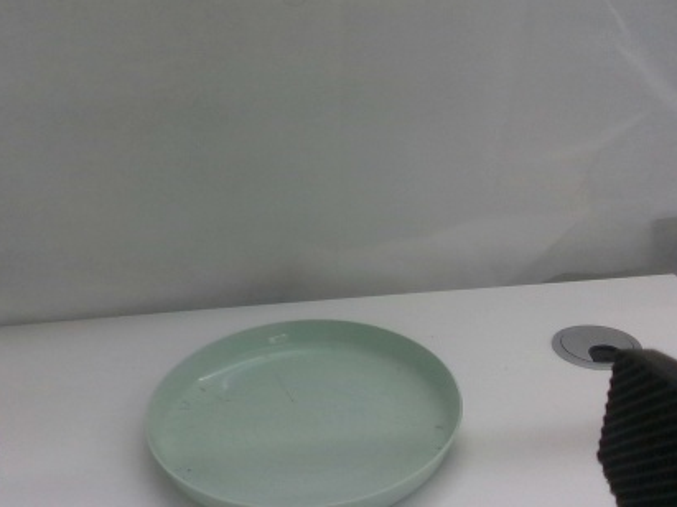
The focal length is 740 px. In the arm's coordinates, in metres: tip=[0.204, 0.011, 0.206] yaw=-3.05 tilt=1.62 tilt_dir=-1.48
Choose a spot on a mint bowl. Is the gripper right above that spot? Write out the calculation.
Mint bowl: at (305, 410)
Spot straight below the gripper: below the image
Offset right in the image ≈ 0.000 m
Offset up in the image ≈ 0.296 m
Image right, in the arm's axes = (cos(yaw), sin(yaw)) = (cos(-3.05), sin(-3.05)) = (-0.996, -0.091)
Image up, in the arm's axes = (-sin(yaw), cos(yaw)) = (0.091, -0.996)
Move = offset right × image right + offset up × image up = 0.000 × (-0.996, -0.091) + 0.296 × (0.091, -0.996) = (0.027, -0.295) m
Goal = tip + move = (0.204, 0.011) + (0.027, -0.295) = (0.231, -0.284) m
Distance to move = √(0.027² + (-0.295)²) = 0.296 m
Lined up (within 0.02 m)? 0.296 ≥ 0.02, so no
